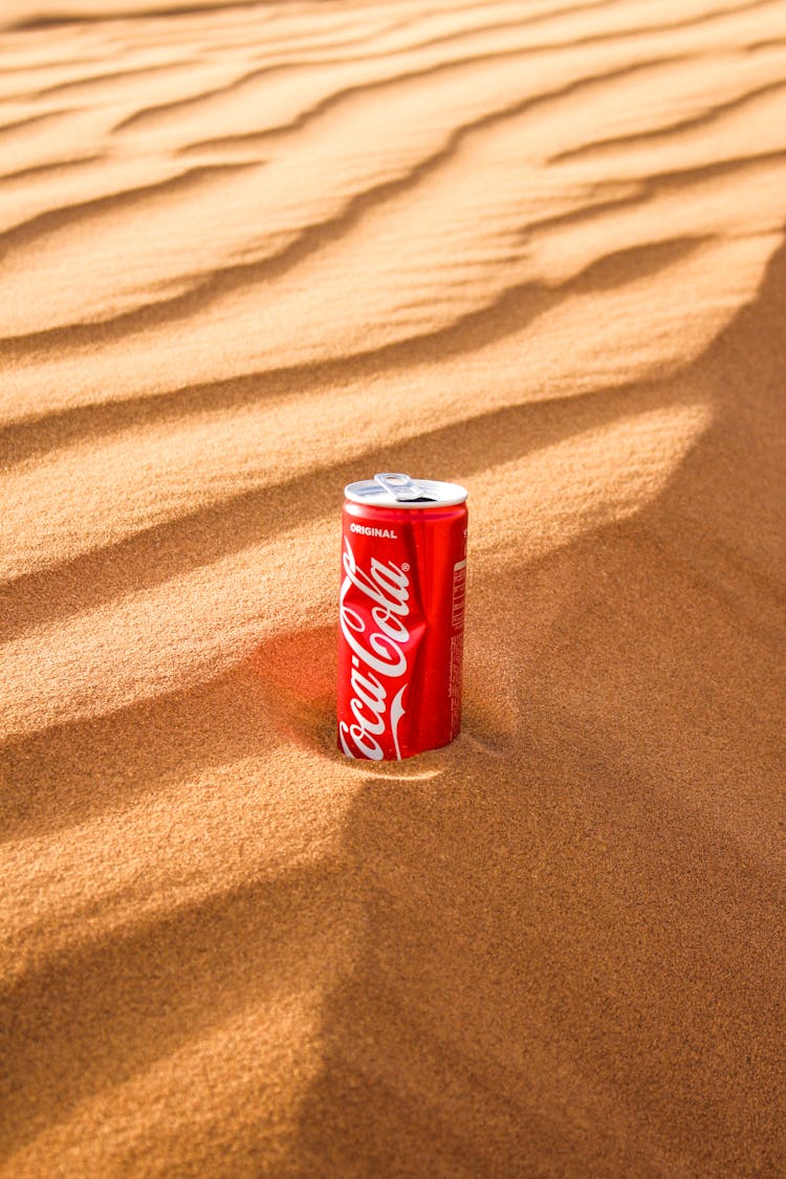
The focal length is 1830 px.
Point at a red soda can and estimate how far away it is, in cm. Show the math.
Pixel: (401, 615)
Opposite edges: (392, 760), (409, 477)
Apparent size = sqrt((409 - 392)**2 + (760 - 477)**2) = 284 px
Actual size ~ 11.8 cm
Depth = focal length * actual size / apparent size = 1830 * 11.8 / 284 = 76.0 cm
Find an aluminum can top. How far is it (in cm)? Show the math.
Pixel: (405, 492)
Opposite edges: (344, 490), (465, 494)
Apparent size = sqrt((465 - 344)**2 + (494 - 490)**2) = 121 px
Actual size ~ 5.1 cm
Depth = focal length * actual size / apparent size = 1830 * 5.1 / 121 = 77.1 cm
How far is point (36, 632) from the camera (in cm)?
82.1
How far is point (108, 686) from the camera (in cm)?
78.6
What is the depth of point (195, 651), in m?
0.817
